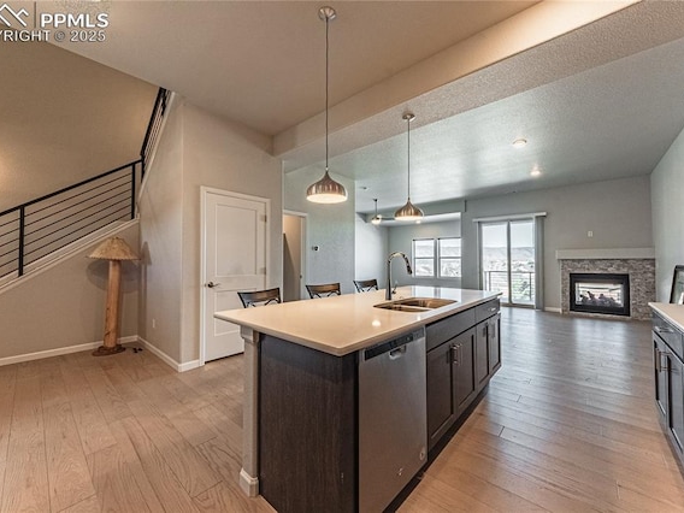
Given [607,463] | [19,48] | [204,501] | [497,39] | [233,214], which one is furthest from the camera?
[19,48]

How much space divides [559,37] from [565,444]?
2.70 meters

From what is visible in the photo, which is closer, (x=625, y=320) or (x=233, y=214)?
(x=233, y=214)

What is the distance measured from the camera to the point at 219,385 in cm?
301

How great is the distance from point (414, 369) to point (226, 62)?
2939 mm

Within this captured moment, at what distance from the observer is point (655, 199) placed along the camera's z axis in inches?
226

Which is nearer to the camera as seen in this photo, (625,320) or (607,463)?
(607,463)

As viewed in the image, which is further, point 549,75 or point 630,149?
point 630,149

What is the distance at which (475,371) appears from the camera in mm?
2419

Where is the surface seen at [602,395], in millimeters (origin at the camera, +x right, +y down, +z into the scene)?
(2354, 1257, 2739)

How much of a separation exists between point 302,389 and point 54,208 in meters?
5.89

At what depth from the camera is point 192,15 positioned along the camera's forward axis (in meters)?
2.19

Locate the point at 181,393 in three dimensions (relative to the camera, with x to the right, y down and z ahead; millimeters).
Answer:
(-1506, 1278, 2847)

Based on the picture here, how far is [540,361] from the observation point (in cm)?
364

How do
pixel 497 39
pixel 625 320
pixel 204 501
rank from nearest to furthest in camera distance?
pixel 204 501, pixel 497 39, pixel 625 320

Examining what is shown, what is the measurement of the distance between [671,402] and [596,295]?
5879 millimetres

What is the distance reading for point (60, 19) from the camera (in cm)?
229

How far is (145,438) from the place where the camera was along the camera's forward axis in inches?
83.1

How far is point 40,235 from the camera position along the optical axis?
482cm

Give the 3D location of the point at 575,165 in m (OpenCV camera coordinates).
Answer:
(4.26, -1.66, 5.54)

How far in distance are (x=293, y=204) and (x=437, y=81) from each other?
3.46m

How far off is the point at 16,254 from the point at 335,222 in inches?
200

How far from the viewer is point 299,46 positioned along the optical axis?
2487 mm
